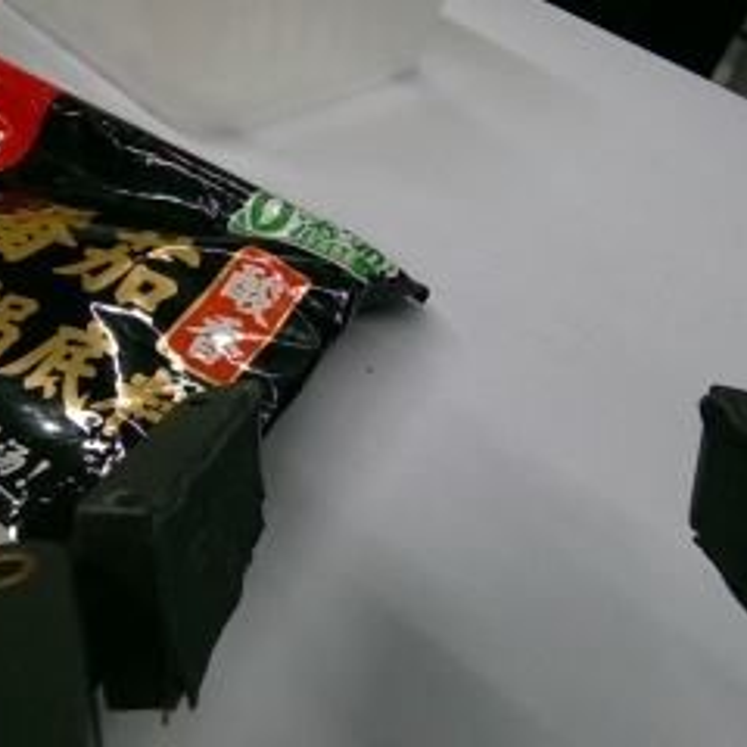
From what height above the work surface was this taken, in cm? 13.2 cm.
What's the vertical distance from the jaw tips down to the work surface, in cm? 4.7 cm.
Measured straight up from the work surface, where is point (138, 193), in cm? 2.7 cm.
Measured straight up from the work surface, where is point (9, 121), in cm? 2.6 cm.
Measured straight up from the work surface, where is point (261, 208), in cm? 3.1 cm.
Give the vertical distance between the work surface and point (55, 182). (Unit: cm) 2.3 cm.
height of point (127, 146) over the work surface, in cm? 2.9 cm.
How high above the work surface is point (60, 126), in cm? 2.9 cm.
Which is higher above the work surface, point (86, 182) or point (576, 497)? Point (86, 182).
